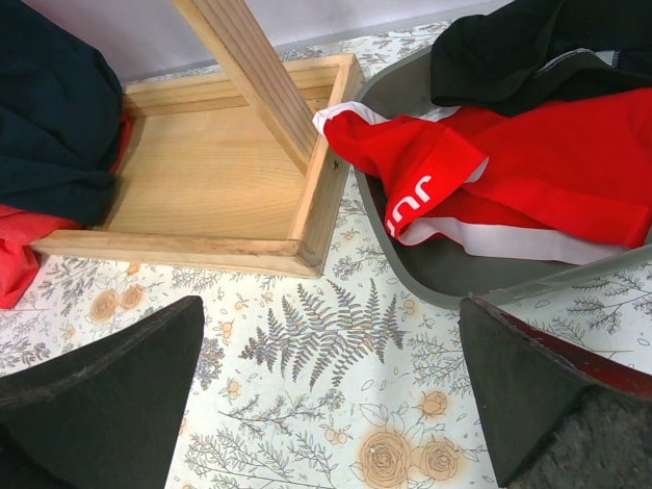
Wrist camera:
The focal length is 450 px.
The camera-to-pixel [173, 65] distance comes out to 727mm.
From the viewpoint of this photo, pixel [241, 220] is 496mm away.
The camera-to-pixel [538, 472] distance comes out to 91mm.
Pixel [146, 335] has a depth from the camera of 106mm.
